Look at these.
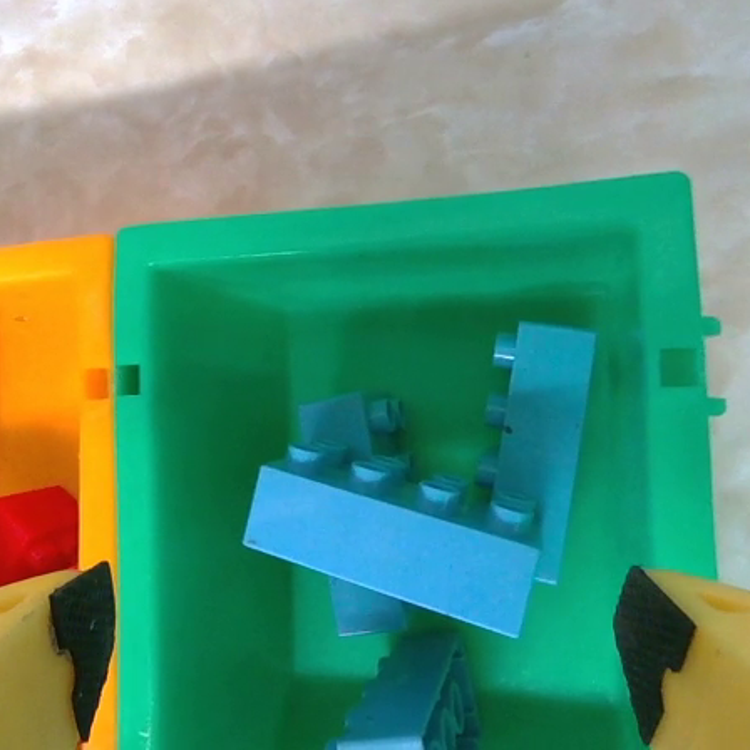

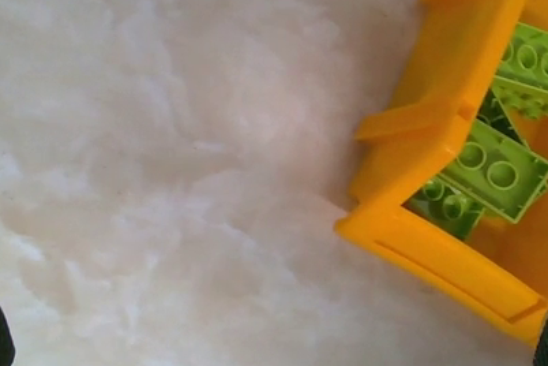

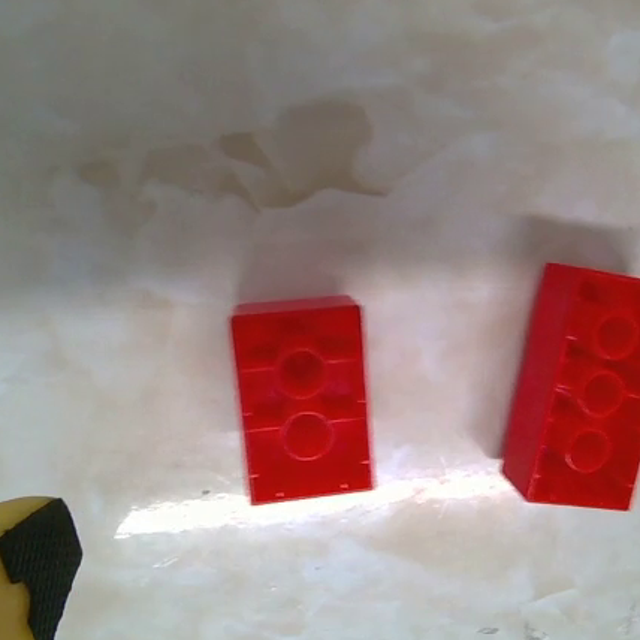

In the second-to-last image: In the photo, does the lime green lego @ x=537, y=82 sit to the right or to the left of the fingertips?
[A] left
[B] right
[B]
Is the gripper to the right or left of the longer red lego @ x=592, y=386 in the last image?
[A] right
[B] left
[B]
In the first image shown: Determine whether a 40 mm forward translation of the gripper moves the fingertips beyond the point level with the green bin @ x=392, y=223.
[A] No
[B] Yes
[A]
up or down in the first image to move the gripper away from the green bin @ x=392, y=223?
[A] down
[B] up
[A]
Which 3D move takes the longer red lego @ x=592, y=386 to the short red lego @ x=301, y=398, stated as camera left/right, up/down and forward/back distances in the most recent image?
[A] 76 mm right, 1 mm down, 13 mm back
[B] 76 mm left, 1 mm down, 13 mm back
[B]
